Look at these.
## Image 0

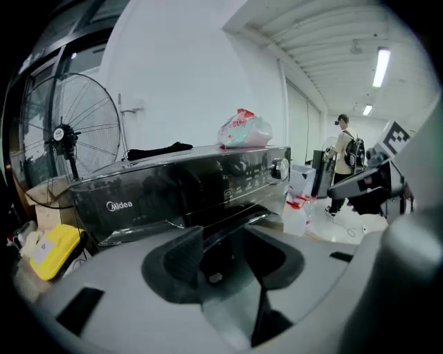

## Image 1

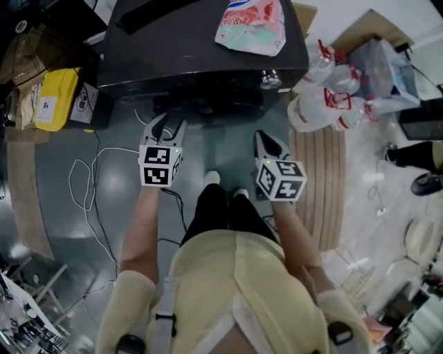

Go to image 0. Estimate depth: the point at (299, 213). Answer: 70.2 centimeters
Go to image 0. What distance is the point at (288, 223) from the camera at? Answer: 73.0 centimeters
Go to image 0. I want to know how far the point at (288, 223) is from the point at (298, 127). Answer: 247.4 centimeters
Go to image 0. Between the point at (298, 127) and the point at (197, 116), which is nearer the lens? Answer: the point at (197, 116)
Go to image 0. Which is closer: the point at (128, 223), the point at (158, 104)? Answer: the point at (128, 223)
